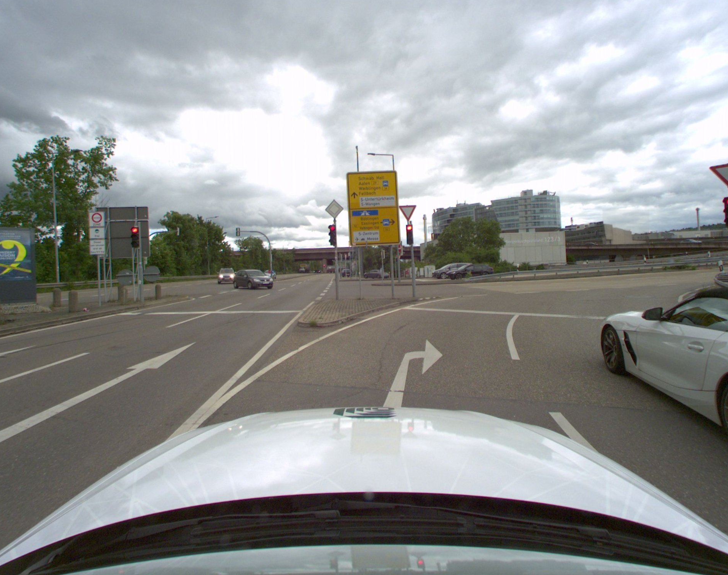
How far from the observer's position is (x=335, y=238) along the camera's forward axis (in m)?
16.2

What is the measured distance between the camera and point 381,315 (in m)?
11.5

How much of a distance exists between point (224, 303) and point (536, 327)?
13.1 metres

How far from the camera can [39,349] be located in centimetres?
751

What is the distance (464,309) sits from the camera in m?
12.5

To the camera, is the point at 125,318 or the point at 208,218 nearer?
the point at 125,318

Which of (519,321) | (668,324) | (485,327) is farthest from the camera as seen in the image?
(519,321)

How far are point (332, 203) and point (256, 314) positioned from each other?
6.57 meters

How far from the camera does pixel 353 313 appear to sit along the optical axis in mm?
11186

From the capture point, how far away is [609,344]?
17.9 ft

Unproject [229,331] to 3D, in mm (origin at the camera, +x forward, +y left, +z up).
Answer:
(9192, 3310, -1051)

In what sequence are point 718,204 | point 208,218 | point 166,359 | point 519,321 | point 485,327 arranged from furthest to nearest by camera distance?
point 208,218 > point 718,204 > point 519,321 > point 485,327 > point 166,359

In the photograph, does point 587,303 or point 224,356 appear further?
point 587,303

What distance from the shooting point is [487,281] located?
97.7 ft

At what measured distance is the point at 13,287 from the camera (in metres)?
12.7

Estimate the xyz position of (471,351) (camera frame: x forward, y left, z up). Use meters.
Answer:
(6.86, -1.94, -1.12)

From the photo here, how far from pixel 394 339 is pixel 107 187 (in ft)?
125

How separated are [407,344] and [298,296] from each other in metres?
14.0

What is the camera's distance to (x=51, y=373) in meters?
5.72

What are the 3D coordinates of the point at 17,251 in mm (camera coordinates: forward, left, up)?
(12731, 12071, 1247)

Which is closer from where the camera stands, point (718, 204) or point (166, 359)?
point (166, 359)

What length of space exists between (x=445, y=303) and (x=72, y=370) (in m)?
11.9

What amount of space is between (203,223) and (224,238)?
7064 mm
